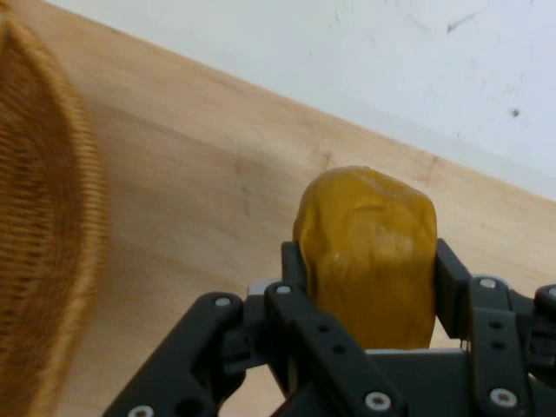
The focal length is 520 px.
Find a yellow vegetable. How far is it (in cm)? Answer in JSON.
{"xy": [369, 251], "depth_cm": 16.9}
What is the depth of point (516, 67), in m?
0.36
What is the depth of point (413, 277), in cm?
17.1
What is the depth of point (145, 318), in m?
0.31
